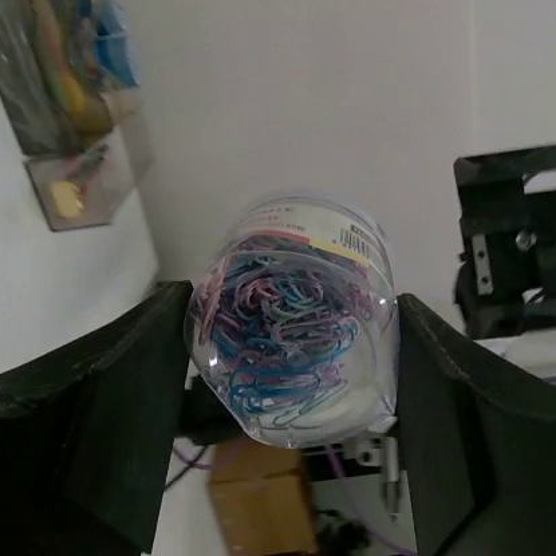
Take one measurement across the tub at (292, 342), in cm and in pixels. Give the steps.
Physical size ≈ 6.9 cm
Opposite edges: (282, 197), (301, 447)
Apparent size = √((301 - 282)² + (447 - 197)²) = 251 px
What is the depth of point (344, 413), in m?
0.13
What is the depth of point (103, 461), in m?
0.08
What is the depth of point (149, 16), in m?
0.77
